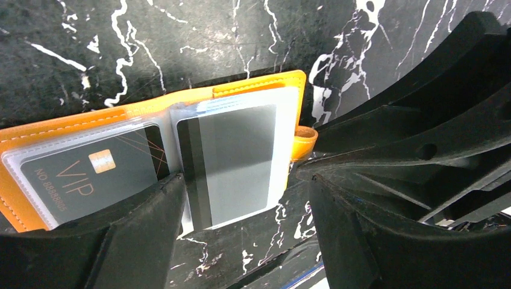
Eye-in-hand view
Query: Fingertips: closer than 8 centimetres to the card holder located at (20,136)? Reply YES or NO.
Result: NO.
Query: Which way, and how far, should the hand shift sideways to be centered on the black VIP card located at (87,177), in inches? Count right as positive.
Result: -2.8
